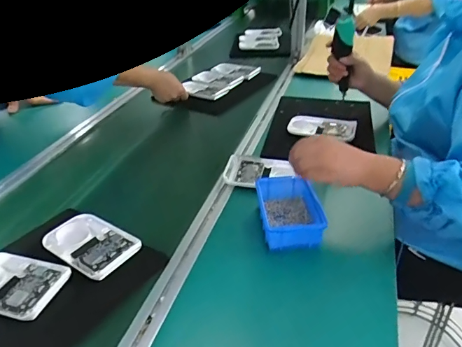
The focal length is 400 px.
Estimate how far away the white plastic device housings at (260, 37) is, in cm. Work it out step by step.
Opposite edges: (239, 36), (281, 35)
Real size ~ 17.1 cm
Apparent size = sqrt((281 - 239)**2 + (36 - 35)**2) = 42 px
Depth = focal length * real size / apparent size = 400 * 17.1 / 42 = 162.9 cm
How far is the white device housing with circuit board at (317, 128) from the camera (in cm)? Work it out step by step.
Opposite edges: (287, 124), (355, 131)
Real size ~ 16.1 cm
Apparent size = sqrt((355 - 287)**2 + (131 - 124)**2) = 68 px
Depth = focal length * real size / apparent size = 400 * 16.1 / 68 = 94.7 cm
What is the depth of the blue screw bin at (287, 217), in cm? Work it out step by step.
Opposite edges: (291, 176), (291, 248)
Real size ~ 12.2 cm
Apparent size = 248 - 176 = 72 px
Depth = focal length * real size / apparent size = 400 * 12.2 / 72 = 67.8 cm
